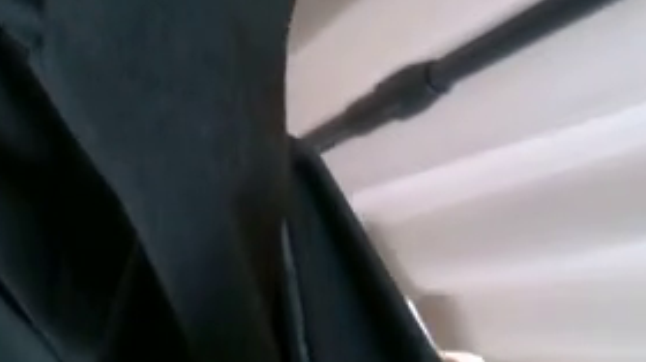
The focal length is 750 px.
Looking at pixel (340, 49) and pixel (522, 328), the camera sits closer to pixel (340, 49).
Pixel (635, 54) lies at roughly 71.7 cm from the camera.
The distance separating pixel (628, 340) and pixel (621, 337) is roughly 0.9 cm.
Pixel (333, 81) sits 98.8 cm from the camera.
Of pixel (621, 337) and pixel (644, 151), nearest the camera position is pixel (644, 151).
